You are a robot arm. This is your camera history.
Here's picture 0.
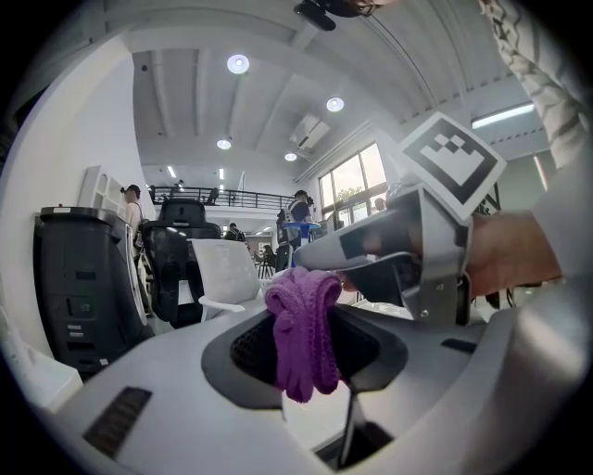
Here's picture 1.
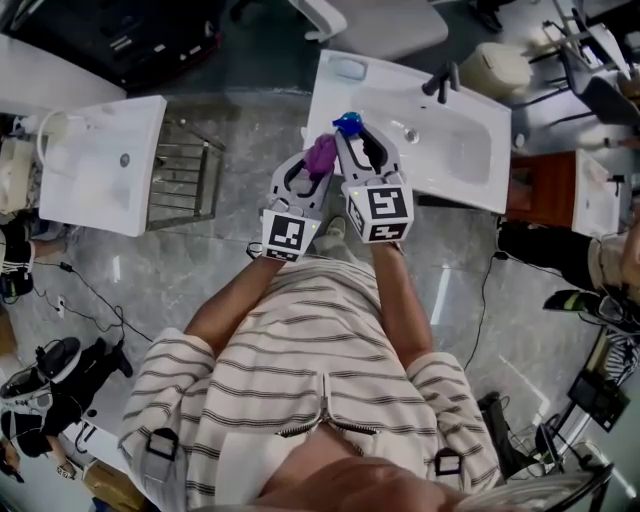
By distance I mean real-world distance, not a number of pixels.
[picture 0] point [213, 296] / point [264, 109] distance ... 6.01 metres
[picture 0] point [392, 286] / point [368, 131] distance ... 5.64 metres
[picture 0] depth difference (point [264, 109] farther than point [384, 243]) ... 3.90 metres
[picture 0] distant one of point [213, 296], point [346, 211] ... point [346, 211]
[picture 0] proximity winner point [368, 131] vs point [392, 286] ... point [392, 286]
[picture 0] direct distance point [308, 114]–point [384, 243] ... 5.48 metres
